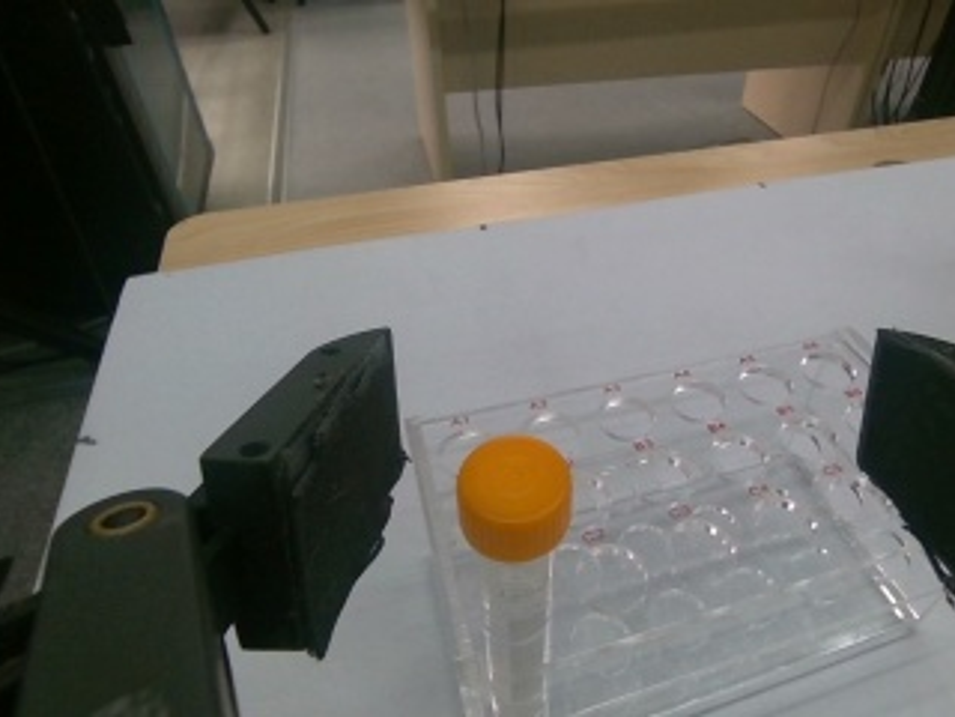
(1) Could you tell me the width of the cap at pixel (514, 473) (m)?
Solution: 0.020m
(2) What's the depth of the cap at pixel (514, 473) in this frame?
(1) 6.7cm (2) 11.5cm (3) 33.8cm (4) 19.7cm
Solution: (2) 11.5cm
